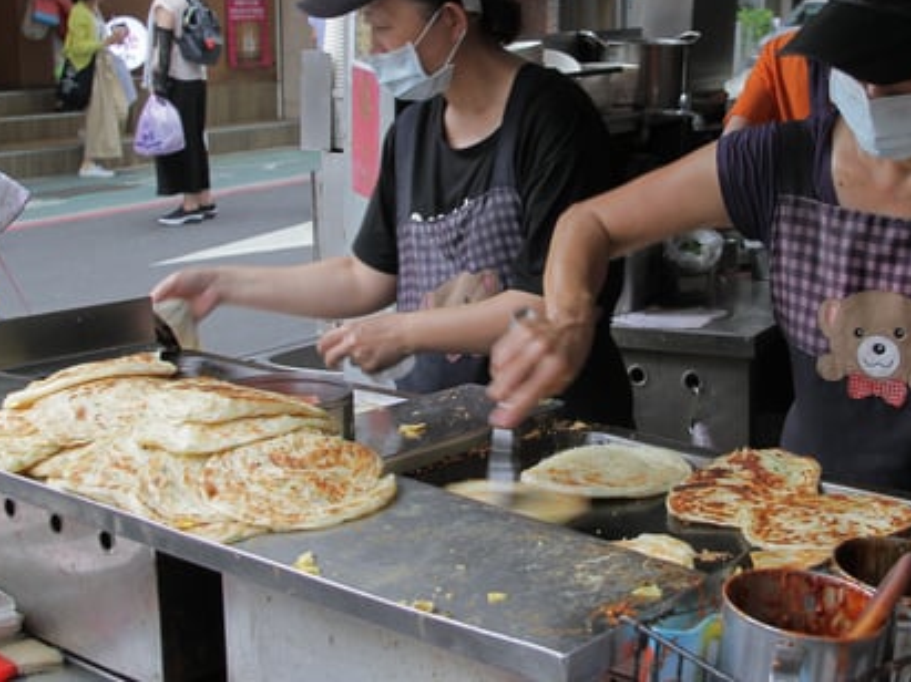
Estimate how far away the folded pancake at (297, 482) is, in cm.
186.2
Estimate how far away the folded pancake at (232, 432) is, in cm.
198.2
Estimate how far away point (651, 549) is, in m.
1.796
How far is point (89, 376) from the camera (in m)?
2.274
